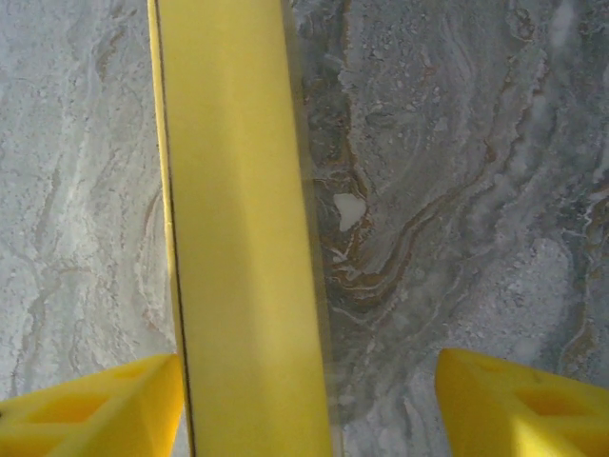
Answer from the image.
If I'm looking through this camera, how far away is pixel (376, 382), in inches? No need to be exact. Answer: Roughly 8 inches.
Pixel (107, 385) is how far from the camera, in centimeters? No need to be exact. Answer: Roughly 8 centimeters.
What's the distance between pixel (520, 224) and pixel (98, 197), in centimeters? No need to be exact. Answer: Roughly 24 centimeters.
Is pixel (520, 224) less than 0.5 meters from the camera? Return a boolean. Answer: True
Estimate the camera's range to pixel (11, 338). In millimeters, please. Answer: Roughly 200 millimeters.
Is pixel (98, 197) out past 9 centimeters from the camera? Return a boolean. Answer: True
